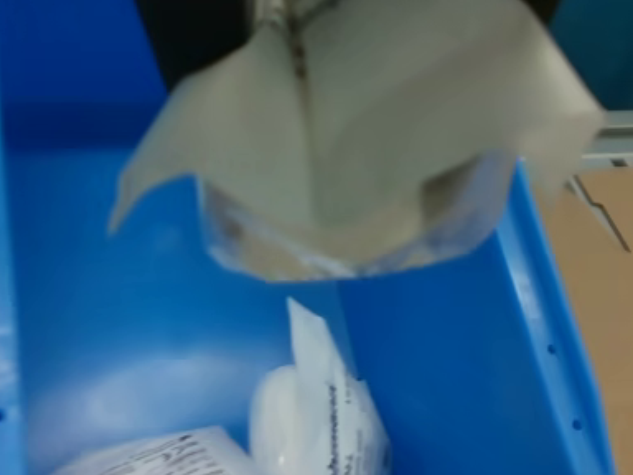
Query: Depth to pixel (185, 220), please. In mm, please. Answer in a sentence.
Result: The camera is 398 millimetres from pixel (185, 220).
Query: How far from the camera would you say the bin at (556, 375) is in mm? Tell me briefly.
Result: Roughly 264 millimetres.
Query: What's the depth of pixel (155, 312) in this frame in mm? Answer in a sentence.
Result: The depth is 372 millimetres.
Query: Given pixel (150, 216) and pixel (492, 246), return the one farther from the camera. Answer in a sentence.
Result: Pixel (150, 216) is further away.
